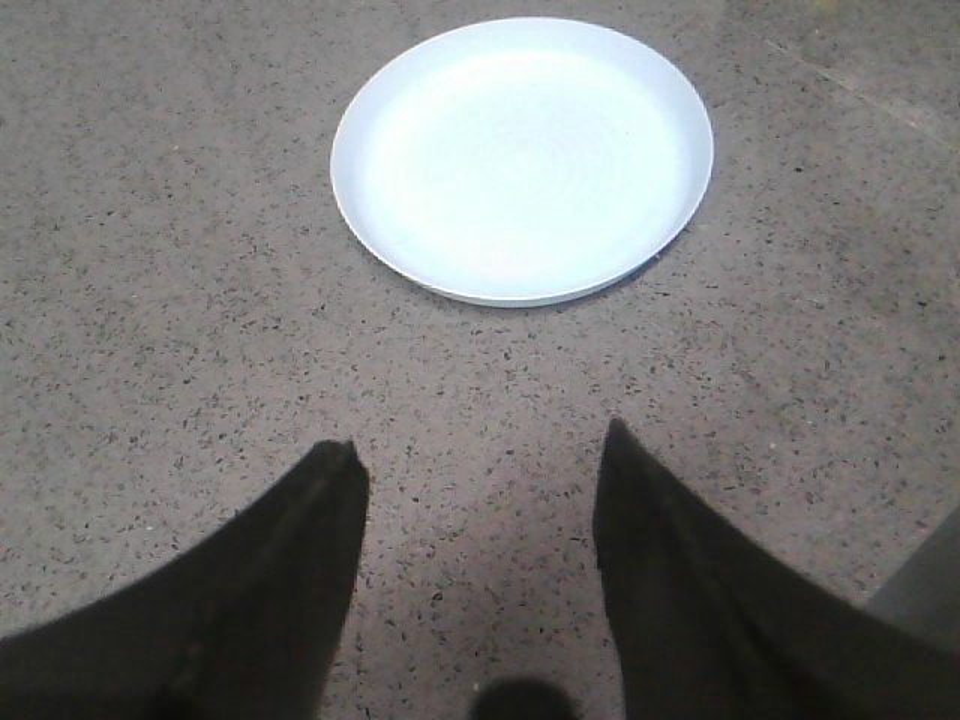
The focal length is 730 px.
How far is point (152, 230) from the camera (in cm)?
37.6
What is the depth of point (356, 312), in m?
0.338
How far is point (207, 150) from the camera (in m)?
0.402
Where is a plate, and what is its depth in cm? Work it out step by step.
Location: (524, 158)
Endpoints: (330, 162), (713, 162)
Size in the image = 713 − 330 = 383 px
Real size ≈ 18.2 cm
Distance from the camera = focal length × real size ÷ size in the image = 730 × 18.2 ÷ 383 = 34.7 cm
